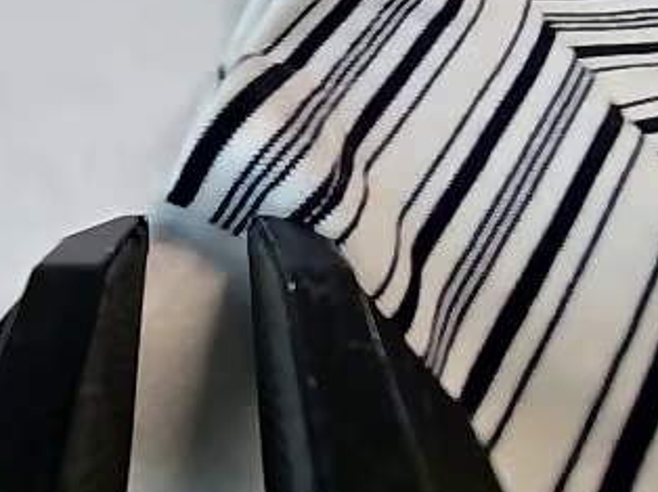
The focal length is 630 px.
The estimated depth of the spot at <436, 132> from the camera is 4.6 in.
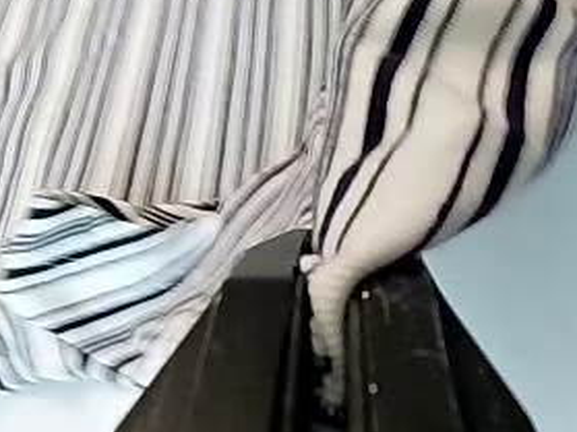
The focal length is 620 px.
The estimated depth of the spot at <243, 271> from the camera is 3.0 in.
